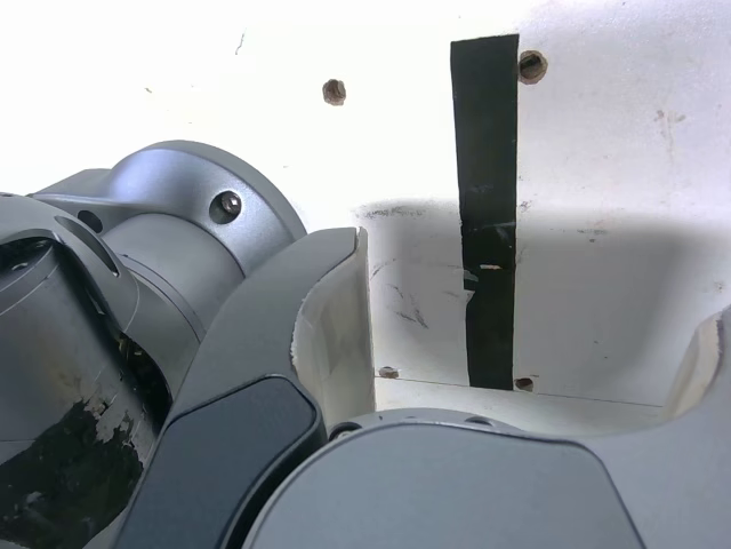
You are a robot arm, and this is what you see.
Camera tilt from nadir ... 38 deg
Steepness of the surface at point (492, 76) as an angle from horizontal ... 1 deg
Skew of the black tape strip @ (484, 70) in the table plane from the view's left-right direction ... 80 deg
